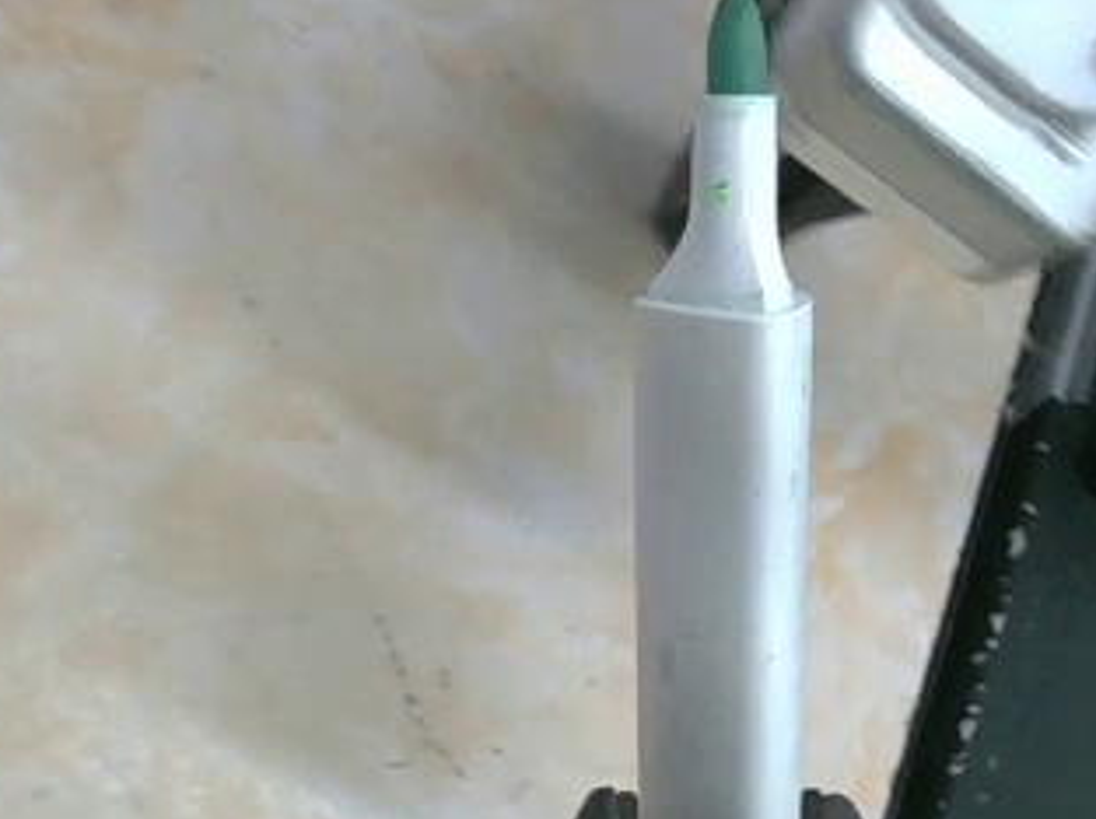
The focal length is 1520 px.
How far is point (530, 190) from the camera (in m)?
0.32
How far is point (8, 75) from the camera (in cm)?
26.8
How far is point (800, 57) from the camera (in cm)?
17.3
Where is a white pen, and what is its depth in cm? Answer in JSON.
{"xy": [719, 320], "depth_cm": 10.1}
